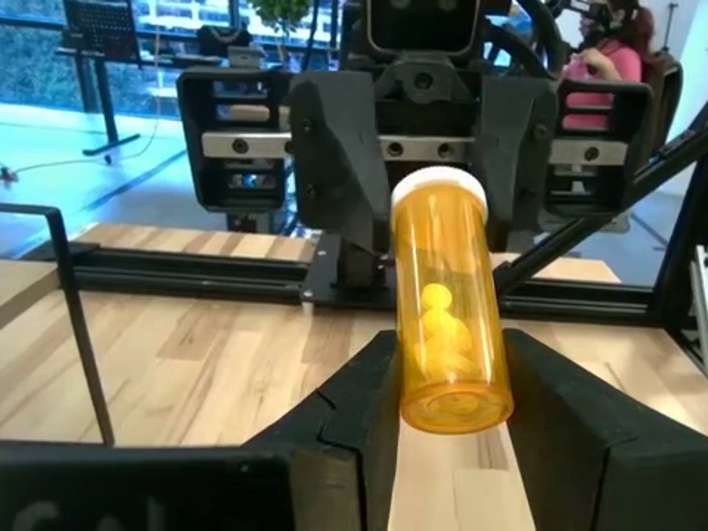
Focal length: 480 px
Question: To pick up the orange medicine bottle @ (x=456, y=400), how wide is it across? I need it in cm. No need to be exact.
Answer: 2cm

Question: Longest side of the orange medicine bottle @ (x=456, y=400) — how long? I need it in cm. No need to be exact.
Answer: 6cm

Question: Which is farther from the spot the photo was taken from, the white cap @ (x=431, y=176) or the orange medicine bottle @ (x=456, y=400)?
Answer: the white cap

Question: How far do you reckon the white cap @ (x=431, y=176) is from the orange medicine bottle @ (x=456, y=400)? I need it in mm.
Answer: 56mm

